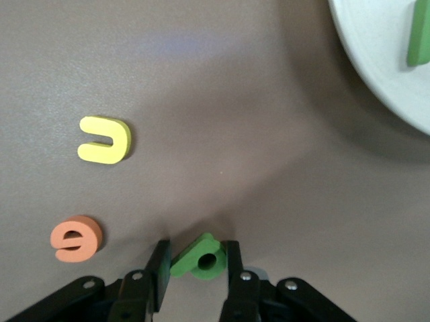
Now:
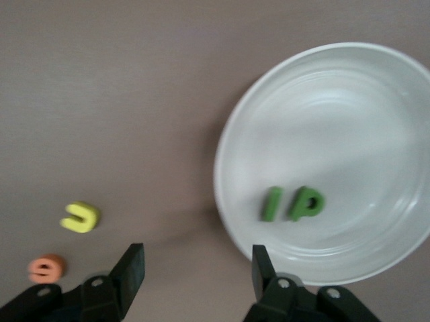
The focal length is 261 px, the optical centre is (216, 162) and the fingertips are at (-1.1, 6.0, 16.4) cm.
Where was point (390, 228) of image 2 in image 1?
out of view
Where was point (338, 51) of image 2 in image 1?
out of view
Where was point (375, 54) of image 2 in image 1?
out of view
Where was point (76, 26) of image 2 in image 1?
out of view
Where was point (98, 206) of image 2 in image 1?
[127, 117]
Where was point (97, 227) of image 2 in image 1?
[132, 152]
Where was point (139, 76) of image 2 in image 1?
out of view
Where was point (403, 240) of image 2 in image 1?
out of view
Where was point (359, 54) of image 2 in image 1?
out of view
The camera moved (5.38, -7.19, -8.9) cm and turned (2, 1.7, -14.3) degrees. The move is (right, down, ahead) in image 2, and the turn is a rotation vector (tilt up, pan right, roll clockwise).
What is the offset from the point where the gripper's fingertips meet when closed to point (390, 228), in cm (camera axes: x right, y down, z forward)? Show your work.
Same point in image 1: out of view, so can't triangulate
Depth by eye: about 23.4 cm
Right of the camera: about 15.8 cm
Down from the camera: about 6.0 cm
Offset = (right, down, depth) - fingertips = (15.8, 6.0, 23.4) - (-1.1, 6.0, 16.4) = (16.9, 0.0, 7.0) cm
If I closed now, would that point be between the fingertips? no
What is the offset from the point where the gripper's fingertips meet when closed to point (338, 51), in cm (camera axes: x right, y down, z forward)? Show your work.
Same point in image 1: out of view, so can't triangulate
Depth by eye: about 19.1 cm
Right of the camera = (x - centre x) * depth / focal length = (338 - 216) * 19.1 / 261 = 8.9 cm
Down from the camera = (y - centre y) * depth / focal length = (51 - 162) * 19.1 / 261 = -8.1 cm
Offset = (right, down, depth) - fingertips = (8.9, -8.1, 19.1) - (-1.1, 6.0, 16.4) = (10.0, -14.1, 2.7) cm
If I closed now, would that point be between the fingertips? no
